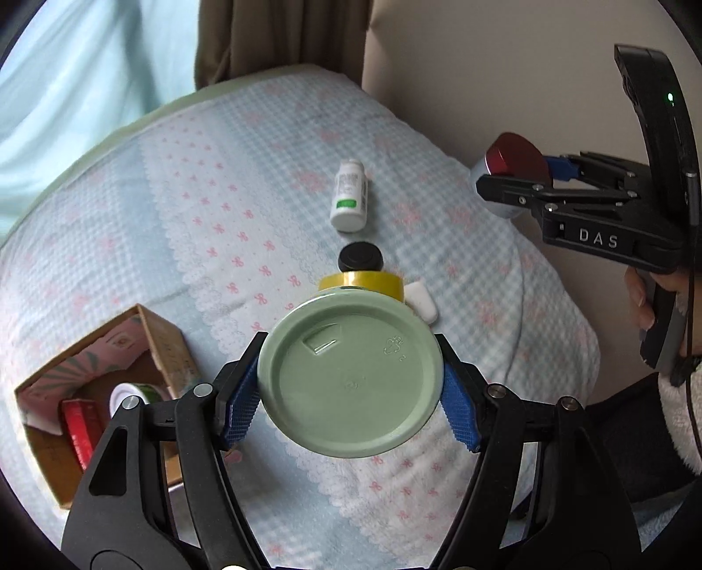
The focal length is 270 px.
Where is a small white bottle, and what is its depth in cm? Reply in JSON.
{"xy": [349, 204], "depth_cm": 34.7}
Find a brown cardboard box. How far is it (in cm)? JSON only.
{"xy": [166, 363], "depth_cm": 19.7}
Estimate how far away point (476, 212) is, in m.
0.433
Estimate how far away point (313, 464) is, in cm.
25.1
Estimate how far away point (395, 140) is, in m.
0.484
